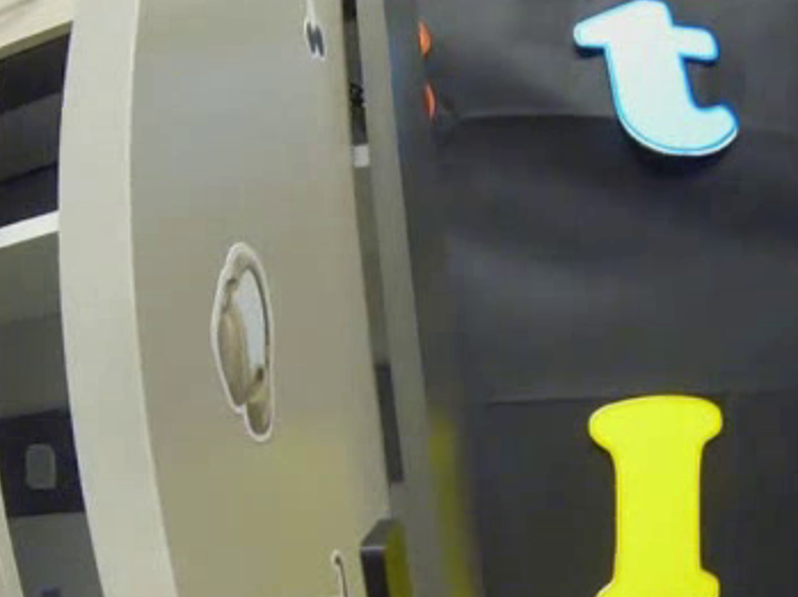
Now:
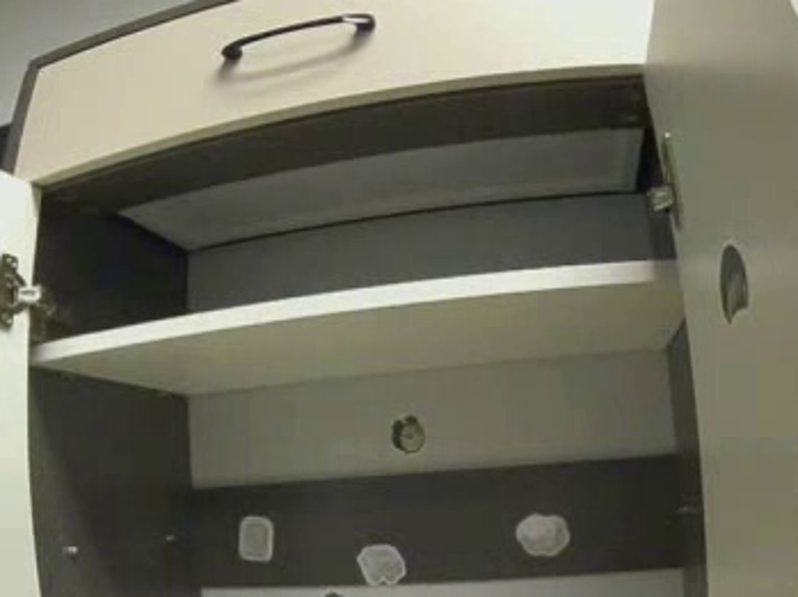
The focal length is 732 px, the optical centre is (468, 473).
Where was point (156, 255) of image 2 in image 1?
out of view
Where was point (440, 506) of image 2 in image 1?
hidden
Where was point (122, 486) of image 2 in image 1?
out of view
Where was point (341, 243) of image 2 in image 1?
hidden
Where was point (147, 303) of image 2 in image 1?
out of view
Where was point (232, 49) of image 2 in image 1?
out of view
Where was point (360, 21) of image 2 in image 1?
out of view
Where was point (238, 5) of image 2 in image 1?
out of view
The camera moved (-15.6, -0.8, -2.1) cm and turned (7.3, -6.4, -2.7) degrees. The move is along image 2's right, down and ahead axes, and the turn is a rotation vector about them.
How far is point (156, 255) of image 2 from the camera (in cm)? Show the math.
In image 1: out of view, so can't triangulate
Depth: about 69.0 cm
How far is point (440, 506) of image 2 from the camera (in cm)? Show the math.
In image 1: hidden, so can't triangulate
Depth: about 76.7 cm
